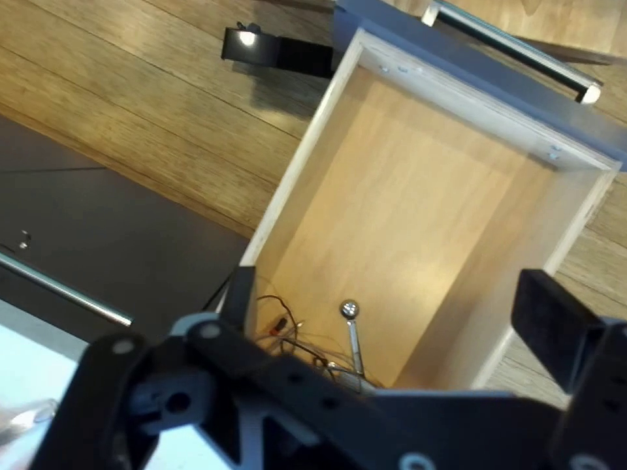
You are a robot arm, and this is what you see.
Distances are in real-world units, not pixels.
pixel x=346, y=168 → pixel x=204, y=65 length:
0.97 m
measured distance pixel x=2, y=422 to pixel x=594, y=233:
1.38 m
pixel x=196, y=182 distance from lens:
1.40 m
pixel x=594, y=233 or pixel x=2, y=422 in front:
Pixel x=2, y=422
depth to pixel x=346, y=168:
0.53 m
